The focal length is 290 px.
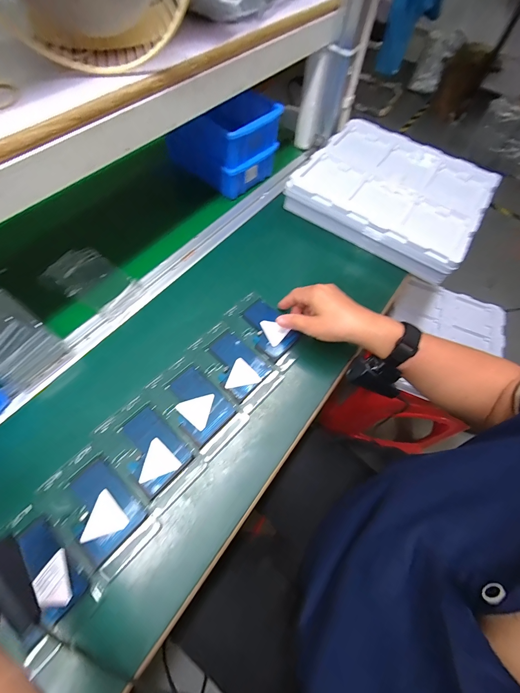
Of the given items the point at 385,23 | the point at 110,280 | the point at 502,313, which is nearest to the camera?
the point at 110,280

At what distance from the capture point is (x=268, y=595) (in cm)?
42.7

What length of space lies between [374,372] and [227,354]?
0.197m

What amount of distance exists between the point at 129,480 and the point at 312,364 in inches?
10.69

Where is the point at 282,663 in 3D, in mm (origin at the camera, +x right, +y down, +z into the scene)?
(29, 415, 380)

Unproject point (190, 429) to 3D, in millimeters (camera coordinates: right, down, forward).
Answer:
(-86, 104, 361)

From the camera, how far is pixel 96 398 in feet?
1.497

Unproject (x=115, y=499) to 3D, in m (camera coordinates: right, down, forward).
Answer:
(-0.159, 0.169, 0.320)

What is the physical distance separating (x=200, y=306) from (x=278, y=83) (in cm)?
47.1

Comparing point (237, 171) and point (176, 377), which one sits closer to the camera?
point (176, 377)

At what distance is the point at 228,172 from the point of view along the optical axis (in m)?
0.517

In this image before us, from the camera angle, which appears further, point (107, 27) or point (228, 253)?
point (228, 253)

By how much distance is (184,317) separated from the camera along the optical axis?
55.0 centimetres

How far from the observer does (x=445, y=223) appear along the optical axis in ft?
1.695

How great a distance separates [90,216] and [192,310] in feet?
0.926

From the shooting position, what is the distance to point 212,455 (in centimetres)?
34.8

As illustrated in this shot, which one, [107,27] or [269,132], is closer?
[107,27]

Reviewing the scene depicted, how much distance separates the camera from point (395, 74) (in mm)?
1898

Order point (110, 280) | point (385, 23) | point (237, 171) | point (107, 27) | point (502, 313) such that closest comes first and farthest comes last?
point (107, 27) → point (110, 280) → point (237, 171) → point (502, 313) → point (385, 23)

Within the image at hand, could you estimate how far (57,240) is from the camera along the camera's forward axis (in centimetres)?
58.6

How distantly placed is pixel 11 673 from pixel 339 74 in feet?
2.826

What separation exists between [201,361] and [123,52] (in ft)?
1.156

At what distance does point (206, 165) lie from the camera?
0.528 metres
